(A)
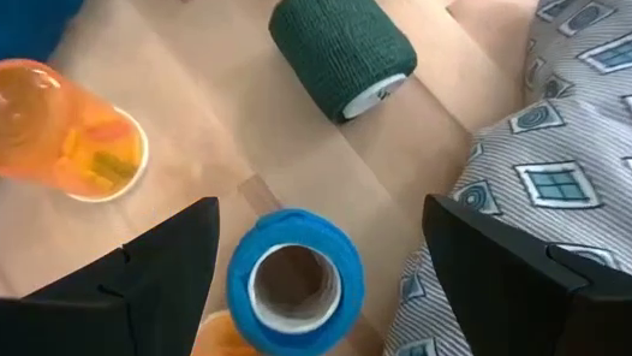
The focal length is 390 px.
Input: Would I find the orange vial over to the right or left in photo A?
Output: left
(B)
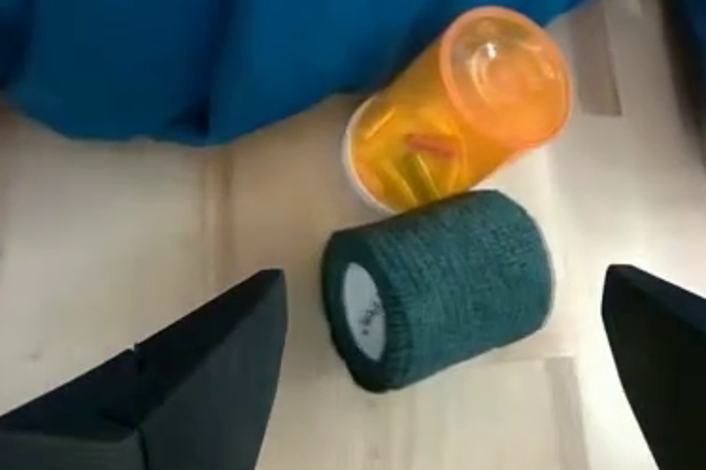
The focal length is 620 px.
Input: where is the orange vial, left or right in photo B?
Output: right
